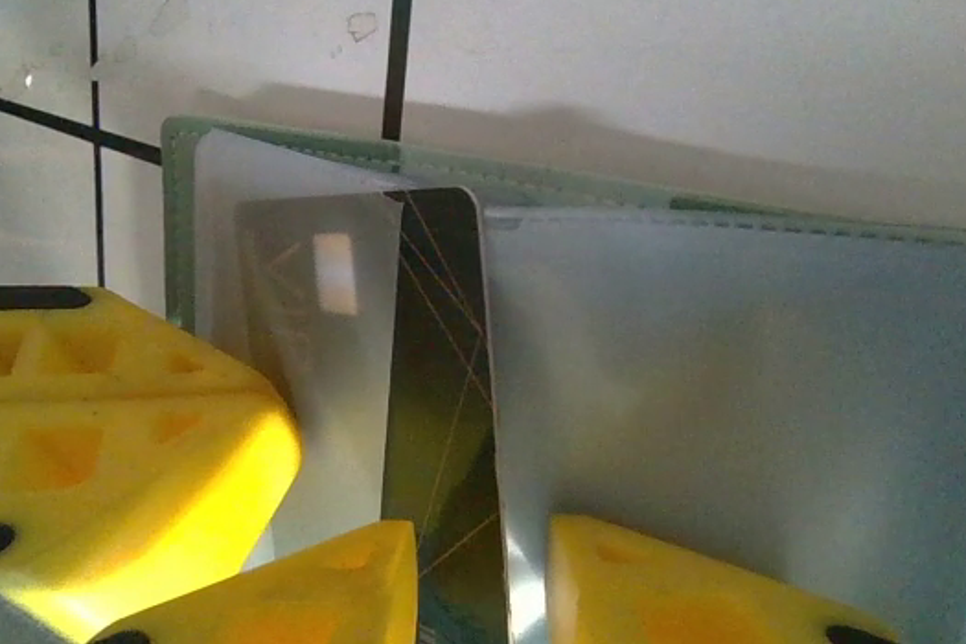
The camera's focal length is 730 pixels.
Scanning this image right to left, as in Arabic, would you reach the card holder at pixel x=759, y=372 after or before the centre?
before
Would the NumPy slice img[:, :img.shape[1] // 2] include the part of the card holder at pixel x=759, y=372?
no
